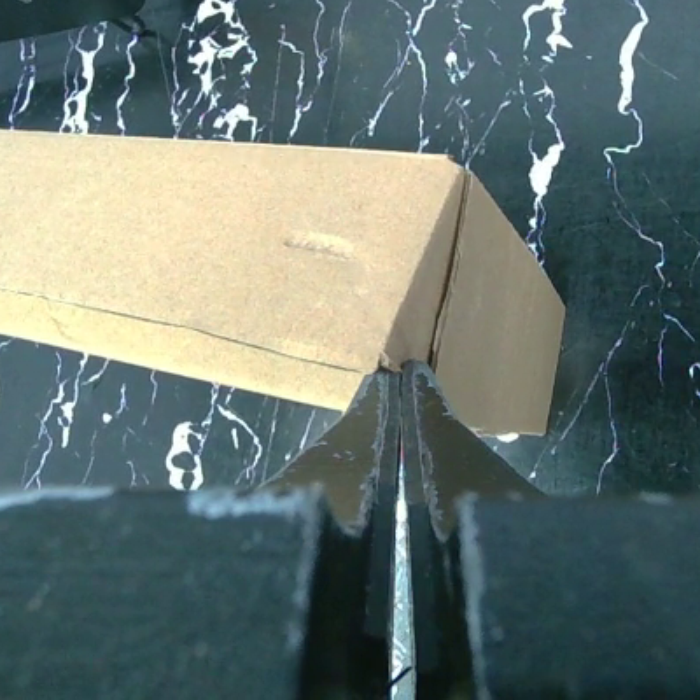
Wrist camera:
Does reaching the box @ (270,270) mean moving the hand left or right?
For alignment with the box @ (270,270), the direction of travel is left.

